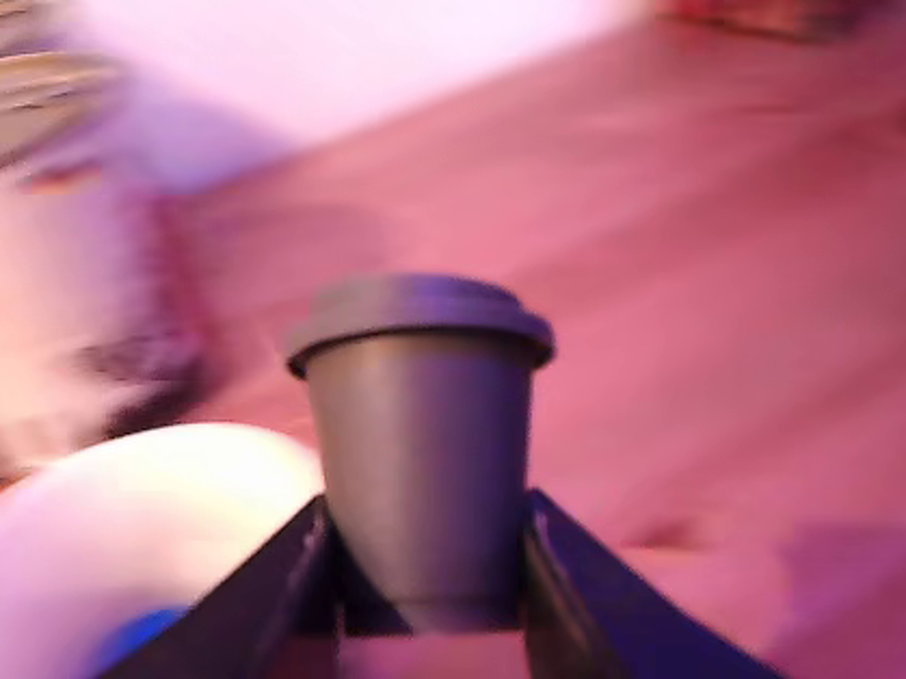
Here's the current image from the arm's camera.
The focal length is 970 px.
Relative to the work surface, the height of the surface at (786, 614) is 0 in.
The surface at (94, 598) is 2 in above the work surface.
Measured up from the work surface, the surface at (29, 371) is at 2 in.
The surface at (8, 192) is 4 in above the work surface.
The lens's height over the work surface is 9 in.
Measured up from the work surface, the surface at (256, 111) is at 1 in.
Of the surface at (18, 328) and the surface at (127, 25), the surface at (127, 25) is higher.
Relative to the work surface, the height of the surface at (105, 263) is 3 in.
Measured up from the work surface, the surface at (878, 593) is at 0 in.
